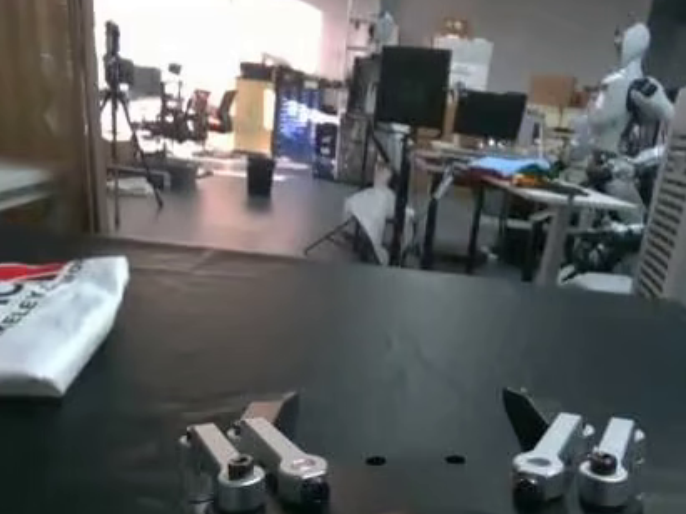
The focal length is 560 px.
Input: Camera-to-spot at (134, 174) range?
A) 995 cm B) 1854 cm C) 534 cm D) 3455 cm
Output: C)
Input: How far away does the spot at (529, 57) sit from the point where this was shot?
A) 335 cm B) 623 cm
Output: B)
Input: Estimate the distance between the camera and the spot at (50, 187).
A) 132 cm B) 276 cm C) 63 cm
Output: A)
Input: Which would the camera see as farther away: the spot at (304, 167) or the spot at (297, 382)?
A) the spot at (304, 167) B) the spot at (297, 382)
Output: A)
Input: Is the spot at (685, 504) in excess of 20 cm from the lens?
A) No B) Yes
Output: B)
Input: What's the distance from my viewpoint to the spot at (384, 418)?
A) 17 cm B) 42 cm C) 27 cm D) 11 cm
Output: B)
